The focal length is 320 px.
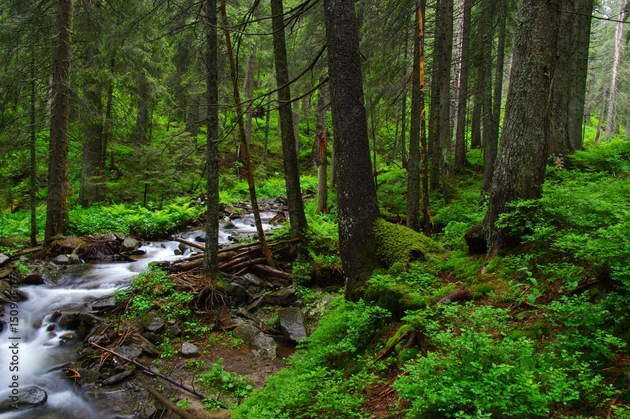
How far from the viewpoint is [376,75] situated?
9.42 metres

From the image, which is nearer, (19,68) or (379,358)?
(379,358)

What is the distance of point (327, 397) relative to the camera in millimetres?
2859

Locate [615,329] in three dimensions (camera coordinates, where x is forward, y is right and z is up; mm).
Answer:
(2645, 2465, -986)

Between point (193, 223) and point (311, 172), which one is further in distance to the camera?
point (311, 172)

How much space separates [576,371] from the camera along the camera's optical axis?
2.43 metres

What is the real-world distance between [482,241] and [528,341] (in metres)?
2.79

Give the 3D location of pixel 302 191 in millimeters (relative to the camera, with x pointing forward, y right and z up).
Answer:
(20875, -795, 1182)

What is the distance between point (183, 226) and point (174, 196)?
12.7 ft

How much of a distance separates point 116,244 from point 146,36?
6360mm

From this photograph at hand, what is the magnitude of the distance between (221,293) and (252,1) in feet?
60.6

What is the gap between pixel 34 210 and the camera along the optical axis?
9461 millimetres

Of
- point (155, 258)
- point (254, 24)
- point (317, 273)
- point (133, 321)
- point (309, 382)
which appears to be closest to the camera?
point (309, 382)

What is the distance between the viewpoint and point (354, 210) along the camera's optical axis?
16.6ft

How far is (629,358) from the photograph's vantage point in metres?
2.44

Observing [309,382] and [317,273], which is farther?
[317,273]

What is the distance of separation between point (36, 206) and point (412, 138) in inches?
480

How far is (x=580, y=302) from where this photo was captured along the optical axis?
284 centimetres

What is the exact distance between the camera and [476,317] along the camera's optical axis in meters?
2.82

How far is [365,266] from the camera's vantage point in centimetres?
500

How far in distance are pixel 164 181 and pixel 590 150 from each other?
648 inches

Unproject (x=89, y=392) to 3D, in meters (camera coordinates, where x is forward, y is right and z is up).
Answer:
(5.06, -3.53, -2.87)

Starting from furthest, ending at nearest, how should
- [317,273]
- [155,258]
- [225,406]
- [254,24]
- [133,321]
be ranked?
[254,24] > [155,258] > [317,273] > [133,321] > [225,406]
